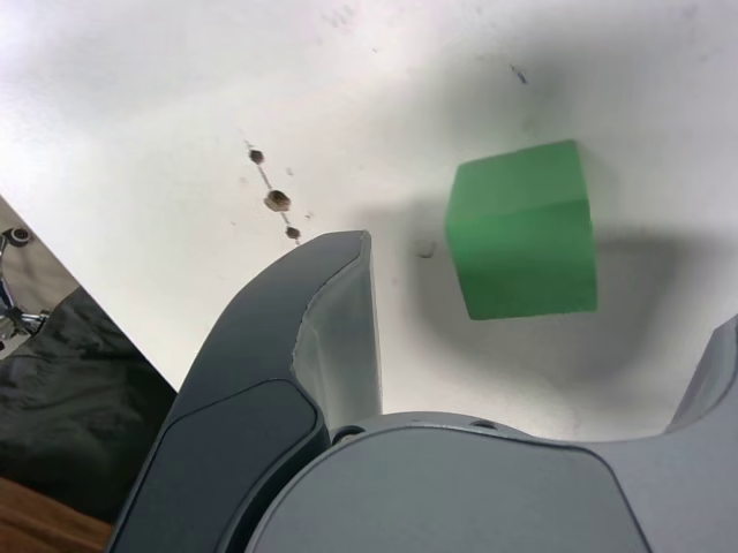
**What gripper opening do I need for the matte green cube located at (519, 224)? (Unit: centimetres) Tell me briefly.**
The breadth of the matte green cube located at (519, 224) is about 3.8 centimetres.

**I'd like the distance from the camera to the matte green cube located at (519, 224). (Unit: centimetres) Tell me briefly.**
Along the camera's viewing axis, the matte green cube located at (519, 224) is 12.3 centimetres out.

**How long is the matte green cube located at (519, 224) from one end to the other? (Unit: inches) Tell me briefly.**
The longest side of the matte green cube located at (519, 224) is approximately 2.1 inches.

